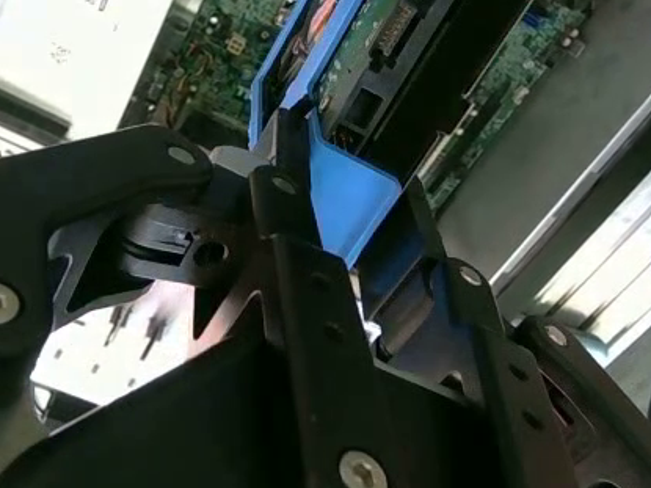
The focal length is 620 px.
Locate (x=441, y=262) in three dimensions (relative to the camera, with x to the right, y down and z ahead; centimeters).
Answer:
(2.3, 0.4, 12.4)

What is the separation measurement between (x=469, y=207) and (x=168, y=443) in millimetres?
439

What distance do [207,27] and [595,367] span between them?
379mm

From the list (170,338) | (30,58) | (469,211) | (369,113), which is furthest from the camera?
(170,338)

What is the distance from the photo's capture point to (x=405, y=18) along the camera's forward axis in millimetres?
132

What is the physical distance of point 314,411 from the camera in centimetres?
6.9

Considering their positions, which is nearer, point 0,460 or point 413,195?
point 0,460

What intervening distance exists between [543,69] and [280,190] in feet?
1.334

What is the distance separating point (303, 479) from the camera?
0.063m

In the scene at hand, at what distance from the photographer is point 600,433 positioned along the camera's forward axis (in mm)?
104

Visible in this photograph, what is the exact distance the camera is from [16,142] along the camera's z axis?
31.2 cm

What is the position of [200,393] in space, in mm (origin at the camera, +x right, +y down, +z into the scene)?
(-15, 17, 73)

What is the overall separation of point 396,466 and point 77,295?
0.057 meters

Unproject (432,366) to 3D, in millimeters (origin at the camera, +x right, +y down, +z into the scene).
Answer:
(19, 21, 111)

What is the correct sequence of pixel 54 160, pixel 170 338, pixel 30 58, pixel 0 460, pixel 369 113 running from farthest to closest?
pixel 170 338
pixel 30 58
pixel 369 113
pixel 54 160
pixel 0 460

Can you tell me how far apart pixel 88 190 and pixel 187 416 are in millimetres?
38

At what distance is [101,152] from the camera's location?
0.096 metres

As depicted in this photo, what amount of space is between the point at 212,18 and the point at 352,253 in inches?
13.27

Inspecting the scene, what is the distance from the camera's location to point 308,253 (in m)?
0.095

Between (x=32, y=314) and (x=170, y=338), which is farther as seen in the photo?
(x=170, y=338)

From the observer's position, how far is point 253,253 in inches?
3.90

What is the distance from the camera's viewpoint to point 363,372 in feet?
0.259

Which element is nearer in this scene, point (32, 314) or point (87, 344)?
point (32, 314)
